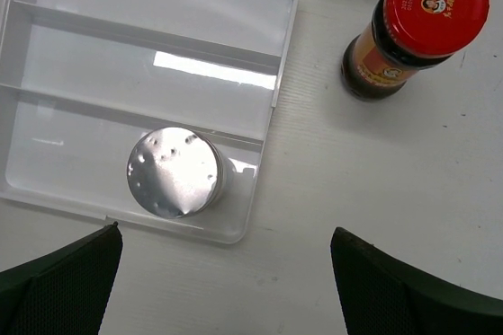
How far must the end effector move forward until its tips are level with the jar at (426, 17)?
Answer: 15.4 centimeters
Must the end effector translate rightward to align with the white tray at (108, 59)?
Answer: no
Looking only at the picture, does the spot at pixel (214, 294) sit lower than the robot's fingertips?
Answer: yes
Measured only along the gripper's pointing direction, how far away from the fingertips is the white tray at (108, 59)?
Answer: 25.6 centimeters
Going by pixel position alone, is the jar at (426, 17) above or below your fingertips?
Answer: above
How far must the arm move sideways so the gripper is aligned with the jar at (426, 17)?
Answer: right 12.7 centimeters
